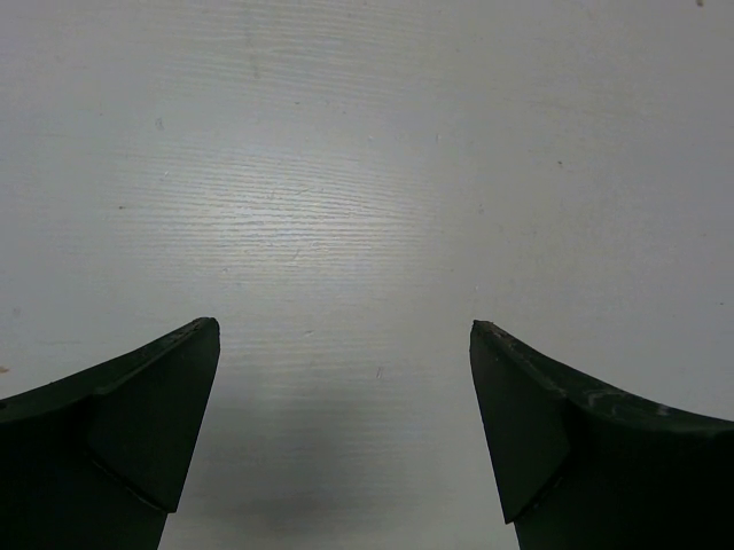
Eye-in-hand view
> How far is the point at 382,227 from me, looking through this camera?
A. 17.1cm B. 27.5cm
B. 27.5cm
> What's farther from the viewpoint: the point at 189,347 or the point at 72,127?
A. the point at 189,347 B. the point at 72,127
B. the point at 72,127
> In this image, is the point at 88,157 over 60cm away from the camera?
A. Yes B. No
B. No
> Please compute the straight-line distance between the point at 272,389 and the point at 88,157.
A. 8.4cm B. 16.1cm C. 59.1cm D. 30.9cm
B. 16.1cm
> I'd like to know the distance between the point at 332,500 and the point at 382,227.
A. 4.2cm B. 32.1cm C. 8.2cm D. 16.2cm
D. 16.2cm
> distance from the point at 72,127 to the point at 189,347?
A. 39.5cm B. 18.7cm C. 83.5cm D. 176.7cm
B. 18.7cm
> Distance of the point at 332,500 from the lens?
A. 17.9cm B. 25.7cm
B. 25.7cm
